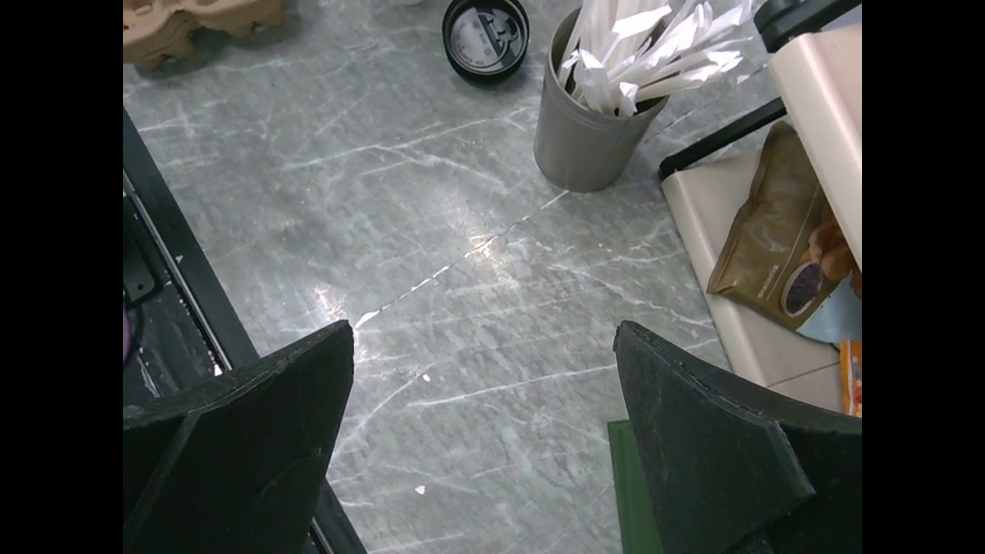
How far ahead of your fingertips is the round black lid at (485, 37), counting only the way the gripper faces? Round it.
43 centimeters
